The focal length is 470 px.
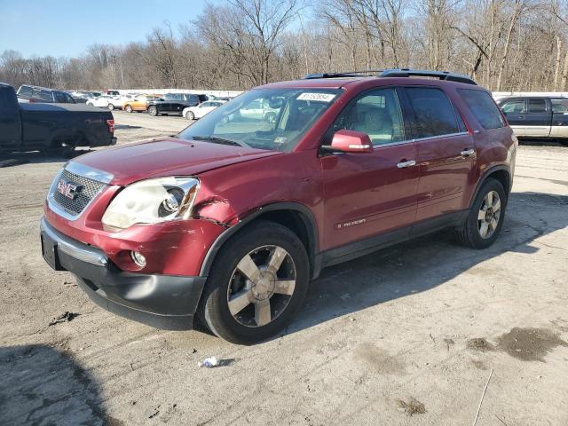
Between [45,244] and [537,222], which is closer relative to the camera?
[45,244]

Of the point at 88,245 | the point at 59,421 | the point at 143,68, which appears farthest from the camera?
the point at 143,68

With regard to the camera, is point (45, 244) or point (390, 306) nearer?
point (45, 244)

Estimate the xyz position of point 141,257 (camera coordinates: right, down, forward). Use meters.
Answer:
(-0.84, 0.26, 2.75)

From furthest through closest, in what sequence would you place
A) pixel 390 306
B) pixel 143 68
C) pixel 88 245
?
pixel 143 68 → pixel 390 306 → pixel 88 245

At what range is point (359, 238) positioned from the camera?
3789 millimetres

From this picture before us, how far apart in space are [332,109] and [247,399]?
2.15 m

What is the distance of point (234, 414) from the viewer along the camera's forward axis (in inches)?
99.4

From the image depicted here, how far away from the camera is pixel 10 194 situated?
7.70 metres

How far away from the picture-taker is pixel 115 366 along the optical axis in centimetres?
293

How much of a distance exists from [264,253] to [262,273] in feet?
0.48

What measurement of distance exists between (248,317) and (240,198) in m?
0.86

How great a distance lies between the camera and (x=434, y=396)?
2697 mm

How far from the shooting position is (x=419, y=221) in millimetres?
4355

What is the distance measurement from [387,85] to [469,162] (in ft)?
4.45

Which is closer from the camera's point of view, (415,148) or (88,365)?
(88,365)

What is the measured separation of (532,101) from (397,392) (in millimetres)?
17040

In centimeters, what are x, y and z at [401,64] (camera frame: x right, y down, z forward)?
(945, -1195, 3744)

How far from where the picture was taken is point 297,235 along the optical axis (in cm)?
346

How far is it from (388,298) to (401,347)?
2.55 ft

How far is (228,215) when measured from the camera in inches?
112

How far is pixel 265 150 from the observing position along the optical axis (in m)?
3.35

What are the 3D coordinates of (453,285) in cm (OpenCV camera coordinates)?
(156, 66, 427)
